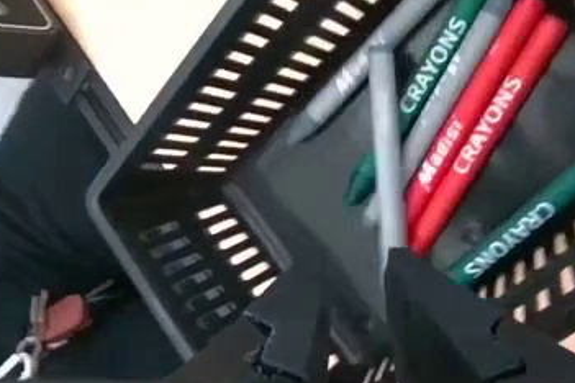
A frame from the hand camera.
<question>How much approach distance remains between the fingertips and the grey crayon at pixel (384, 69)?
1) 4.7 centimeters
2) 7.1 centimeters</question>
<answer>2)</answer>
<question>Sideways, where's the bin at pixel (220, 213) compared to the fingertips?
1) 4.4 centimeters right
2) 4.4 centimeters left</question>
<answer>2)</answer>
<question>how far is the grey crayon at pixel (384, 69) off the gripper centerline, left or right, in centimeters?</question>
<answer>1.2 centimeters right.</answer>
